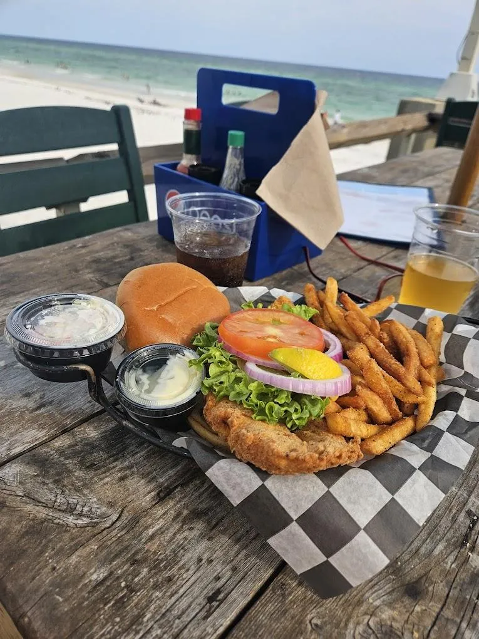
The object referred to as the plastic lid on sauce cup at 65,325 is roughly 3.5 inches long.
The distance from the camera to the blue condiment caddy at 258,158 is 26.1 inches.
In reality, the pile of french fries at 379,369 is 3.8 inches wide.
Looking through the camera, the plastic lid on sauce cup at 65,325 is about 16.8 inches away.
The distance of the plastic lid on sauce cup at 65,325 from the brown paper napkin at 307,183 is about 12.8 inches.
Of the breaded fish fillet at 278,441 and the pile of french fries at 379,369, the camera is farther from the pile of french fries.
